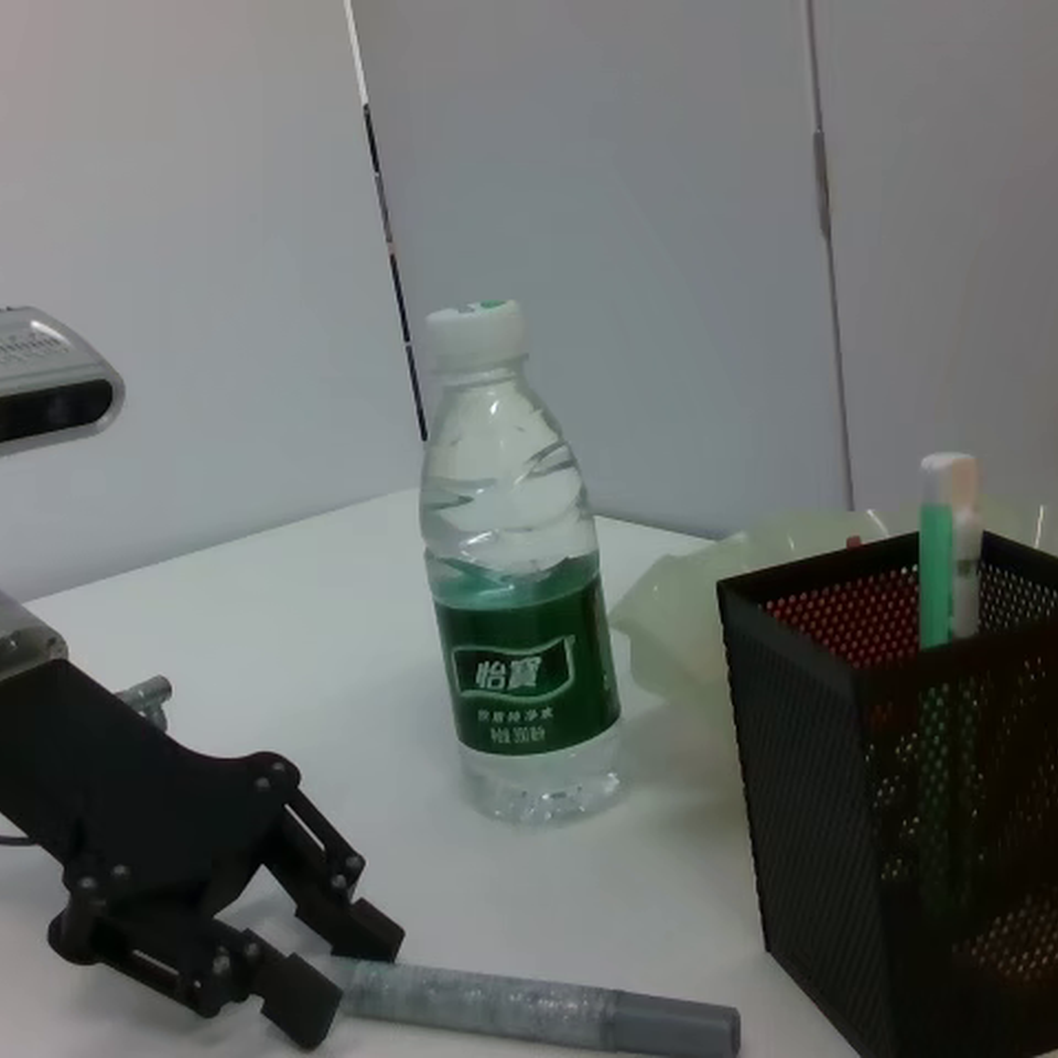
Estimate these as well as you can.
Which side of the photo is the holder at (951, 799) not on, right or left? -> Left.
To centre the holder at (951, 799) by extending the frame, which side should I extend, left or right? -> Right.
